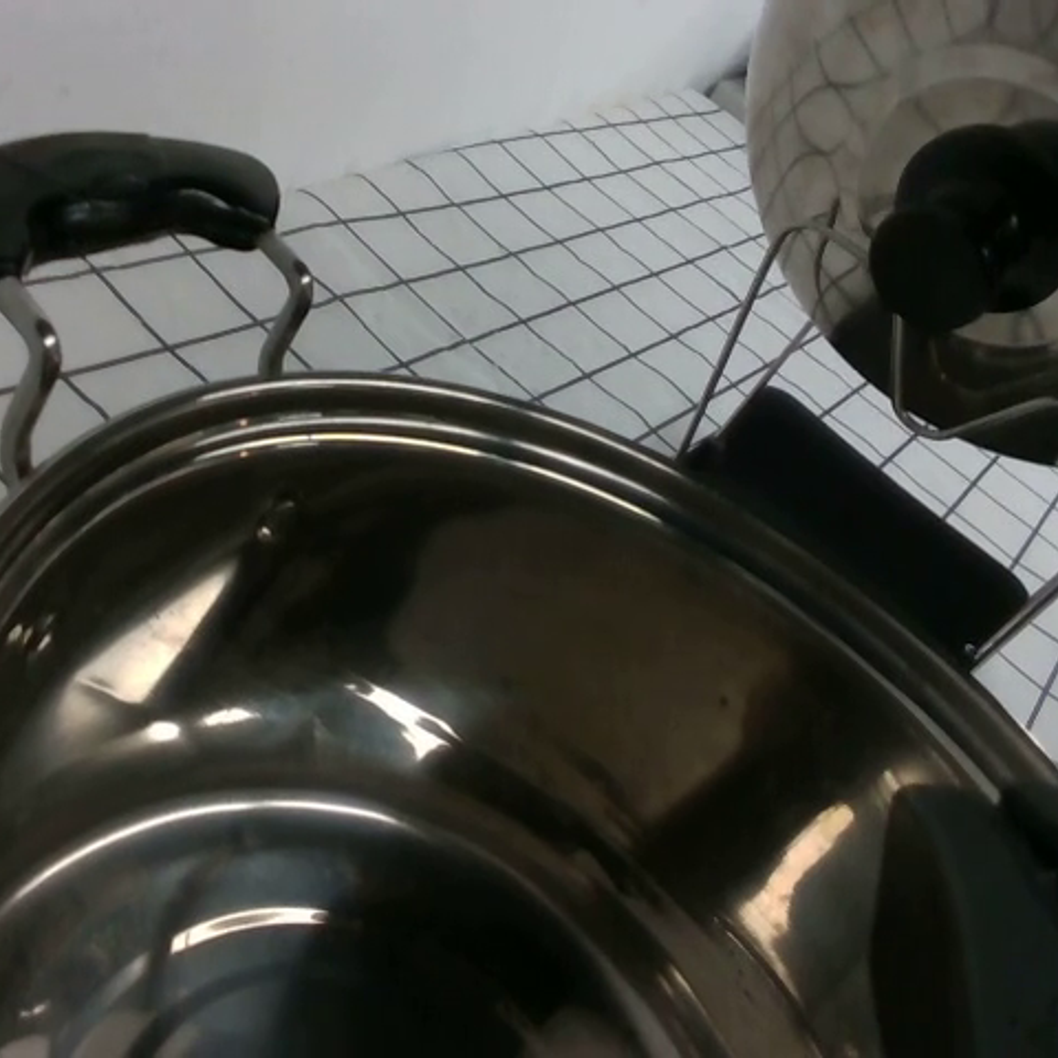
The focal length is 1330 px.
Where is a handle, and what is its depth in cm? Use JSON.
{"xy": [25, 203], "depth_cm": 21.4}
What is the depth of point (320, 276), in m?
0.615
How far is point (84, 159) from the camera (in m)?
0.227
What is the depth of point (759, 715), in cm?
30.1
